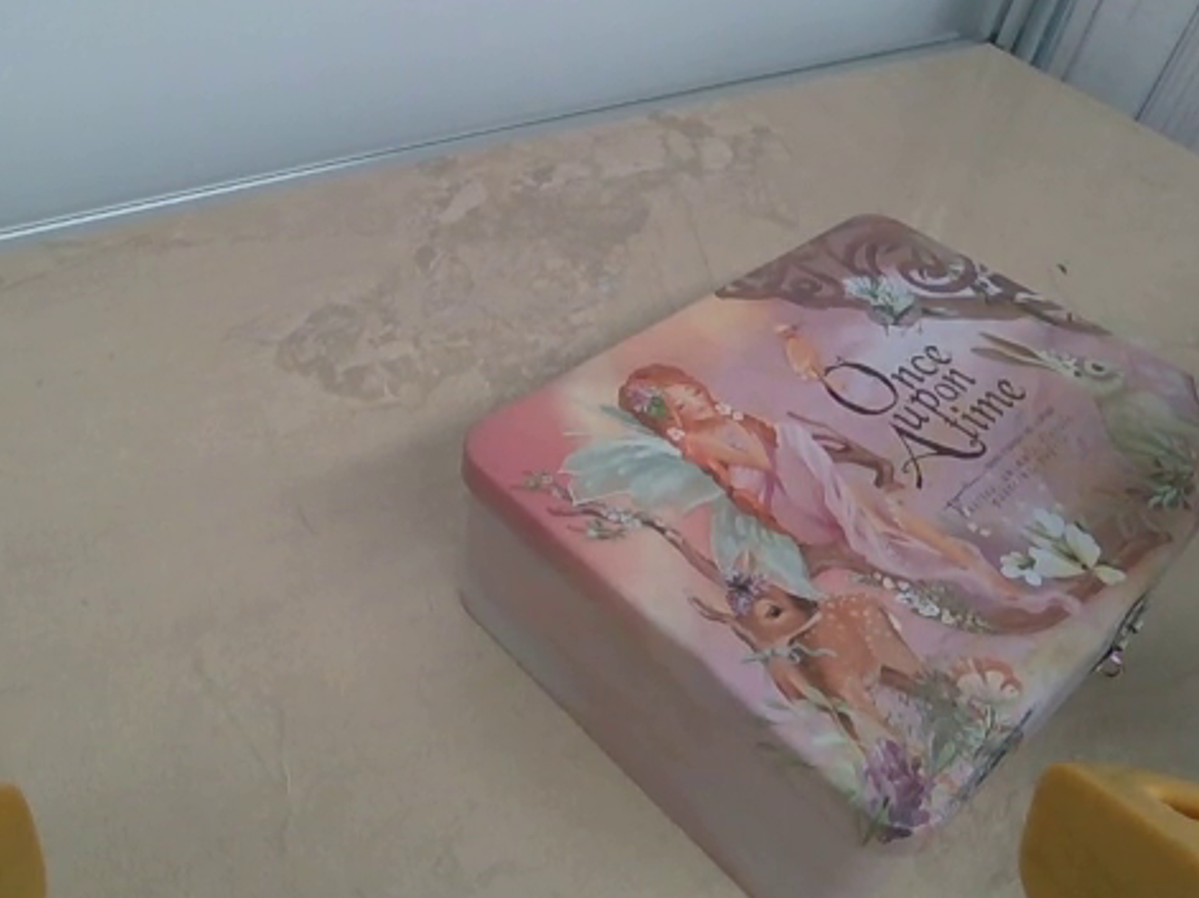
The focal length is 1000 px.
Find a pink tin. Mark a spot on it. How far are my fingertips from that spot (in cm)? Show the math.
Where the fingertips would meet: pixel (520, 813), depth ≈ 9.4 cm
Pink tin: pixel (813, 540), depth ≈ 30.5 cm
Ahead = object depth − fingertip depth = 30.5 − 9.4 = 21.1 cm
Right of the fingertips ≈ 9.2 cm
Down from the fingertips ≈ -0.7 cm
Total distance = √(ahead² + right² + down²) = √(21.1² + 9.2² + (-0.7)²) = 23.0 cm
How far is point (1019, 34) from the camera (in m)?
0.851
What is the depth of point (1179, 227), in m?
0.625
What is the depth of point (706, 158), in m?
0.640
